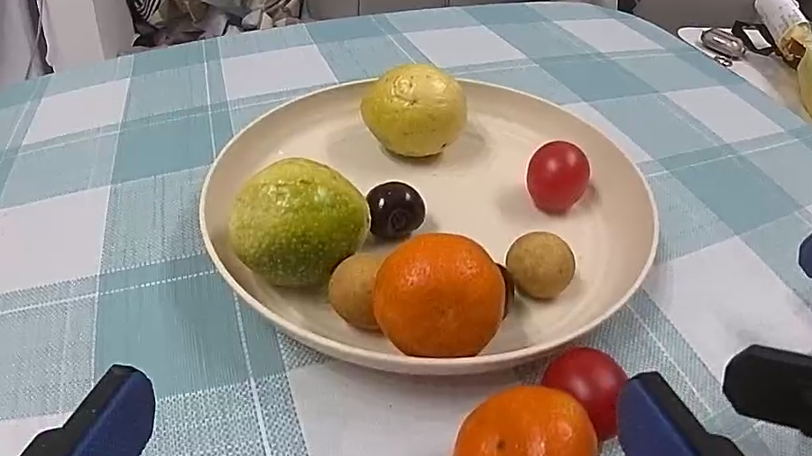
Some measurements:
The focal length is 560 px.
Of the two objects, the green fruit at (296, 217) and the red tomato at (557, 180), the one with the shorter real length is the red tomato.
For it to be horizontally centred in the picture, the red tomato at (557, 180) would have to travel to the left.
Horizontal move in the image needed to bring the red tomato at (557, 180) to the green fruit at (296, 217): left.
In the camera's frame, moving the green fruit at (296, 217) to where the plate at (471, 188) is takes 0.073 meters to the right, 0.013 meters up and 0.079 meters forward.
